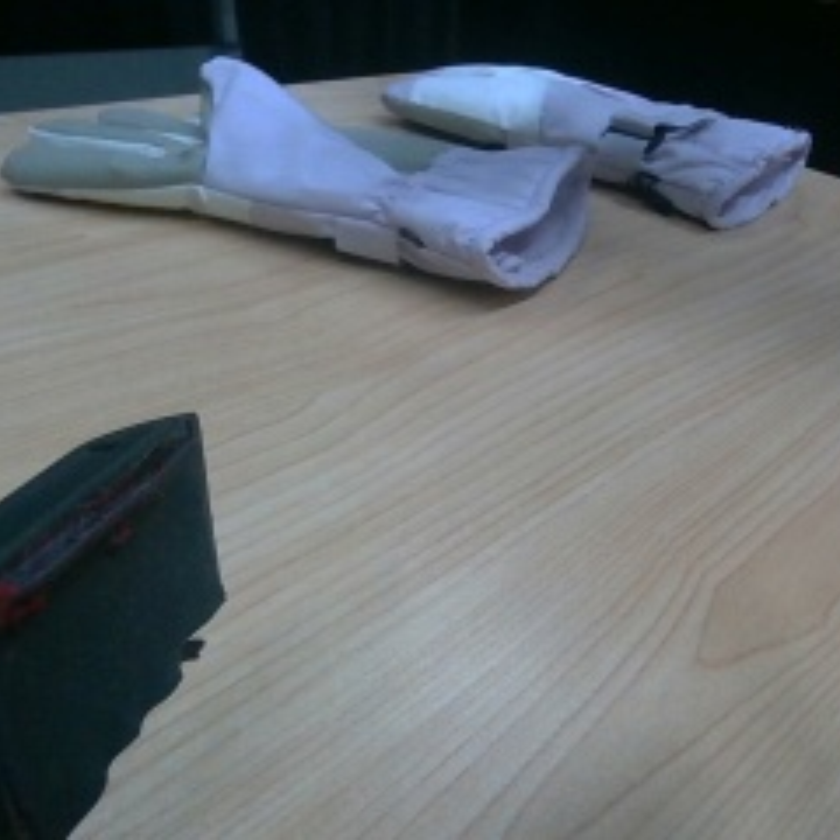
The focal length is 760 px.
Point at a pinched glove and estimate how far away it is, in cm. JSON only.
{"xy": [470, 215], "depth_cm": 27.0}
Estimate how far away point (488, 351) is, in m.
0.26
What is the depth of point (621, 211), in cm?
38.1
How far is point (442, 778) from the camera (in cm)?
13.5
